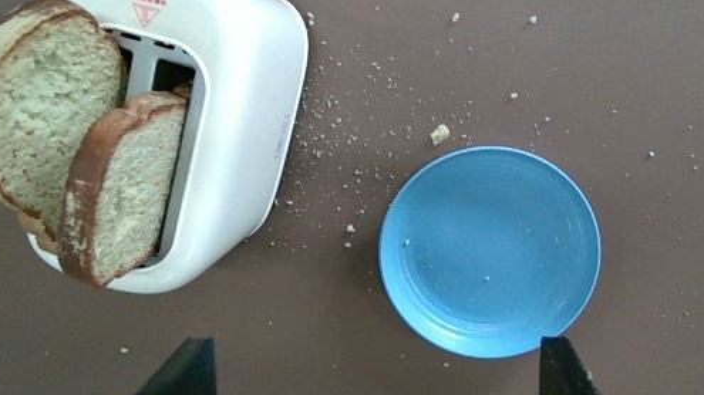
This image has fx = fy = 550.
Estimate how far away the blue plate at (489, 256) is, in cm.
48.8
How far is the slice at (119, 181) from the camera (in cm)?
30.1
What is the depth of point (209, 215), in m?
0.359
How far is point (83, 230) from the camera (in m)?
0.276
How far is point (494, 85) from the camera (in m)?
0.492
